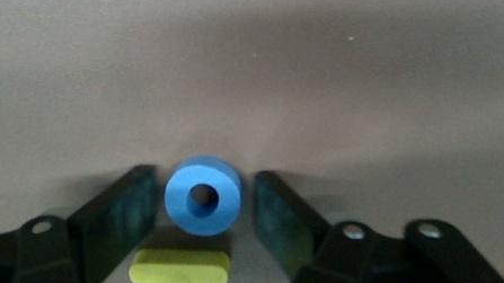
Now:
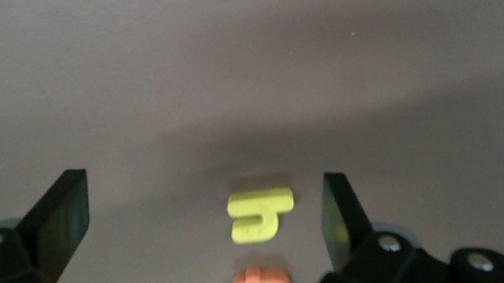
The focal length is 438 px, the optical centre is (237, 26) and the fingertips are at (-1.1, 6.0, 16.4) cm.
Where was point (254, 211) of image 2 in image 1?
[168, 282]
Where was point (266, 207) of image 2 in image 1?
[186, 278]
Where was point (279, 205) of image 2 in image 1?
[205, 279]
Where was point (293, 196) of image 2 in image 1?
[229, 266]
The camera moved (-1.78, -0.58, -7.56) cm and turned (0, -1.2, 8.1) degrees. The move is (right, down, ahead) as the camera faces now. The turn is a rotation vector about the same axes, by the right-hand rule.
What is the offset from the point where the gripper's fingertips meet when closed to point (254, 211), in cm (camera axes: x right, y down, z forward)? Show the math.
Match in image 1: (168, 282)
Lens distortion: small
Corrected for the turn = (168, 282) rotated by (0, 1.2, -8.1) degrees = (214, 288)
Disparity in y = 288 - 211 = 77 px
Pixels from centre = 288 - 26 = 262 px
Depth = (focal length × move down - pixels from centre × move ahead) / disparity = (438 × (-0.58) - 262 × (-7.56)) / 77 = (-254.04 - (-1980.72)) / 77 = 1726.68 / 77 = 22.4 cm
Right of the camera = (x - centre x) × depth / focal length = (254 - 237) × 22.4 / 438 = 0.9 cm
Down from the camera = (y - centre y) × depth / focal length = (211 - 26) × 22.4 / 438 = 9.5 cm
Offset = (right, down, depth) - fingertips = (0.9, 9.5, 22.4) - (-1.1, 6.0, 16.4) = (2.0, 3.5, 6.0) cm
Between the fingers? no
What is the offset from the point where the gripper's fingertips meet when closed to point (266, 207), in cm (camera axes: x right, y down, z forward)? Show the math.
Match in image 1: (186, 278)
Lens distortion: small
Corrected for the turn = (186, 278) rotated by (0, 1.2, -8.1) degrees = (231, 282)
Disparity in y = 282 - 207 = 75 px
Pixels from centre = 282 - 26 = 256 px
Depth = (focal length × move down - pixels from centre × move ahead) / disparity = (438 × (-0.58) - 256 × (-7.56)) / 75 = (-254.04 - (-1935.36)) / 75 = 1681.32 / 75 = 22.4 cm
Right of the camera = (x - centre x) × depth / focal length = (266 - 237) × 22.4 / 438 = 1.5 cm
Down from the camera = (y - centre y) × depth / focal length = (207 - 26) × 22.4 / 438 = 9.3 cm
Offset = (right, down, depth) - fingertips = (1.5, 9.3, 22.4) - (-1.1, 6.0, 16.4) = (2.6, 3.3, 6.0) cm
Between the fingers? no
